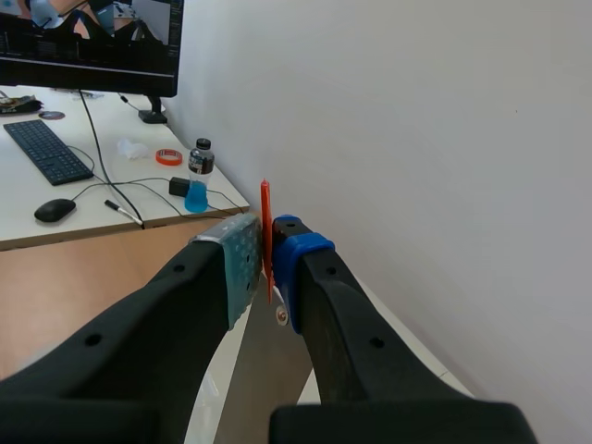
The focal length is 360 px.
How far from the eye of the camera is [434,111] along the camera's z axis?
66.6cm

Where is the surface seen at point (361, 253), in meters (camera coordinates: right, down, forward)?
(0.143, 0.081, 0.868)

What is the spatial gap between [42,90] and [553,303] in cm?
186.7

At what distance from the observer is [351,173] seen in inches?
33.46

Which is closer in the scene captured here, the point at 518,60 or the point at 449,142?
the point at 518,60

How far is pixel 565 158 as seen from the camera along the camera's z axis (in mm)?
518

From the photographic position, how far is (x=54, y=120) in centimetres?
131.0

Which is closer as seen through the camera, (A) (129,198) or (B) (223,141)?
(A) (129,198)

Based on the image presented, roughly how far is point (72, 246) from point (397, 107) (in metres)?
0.810

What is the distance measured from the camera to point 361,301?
7.8 centimetres

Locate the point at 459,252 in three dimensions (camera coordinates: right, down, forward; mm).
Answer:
(293, 60, 671)

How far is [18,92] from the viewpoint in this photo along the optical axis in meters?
1.386

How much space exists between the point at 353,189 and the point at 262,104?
43.6cm

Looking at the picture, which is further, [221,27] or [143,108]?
[143,108]

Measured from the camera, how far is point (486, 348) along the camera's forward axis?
2.153ft

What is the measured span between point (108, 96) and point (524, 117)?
5.460 feet

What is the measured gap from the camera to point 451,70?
630 mm

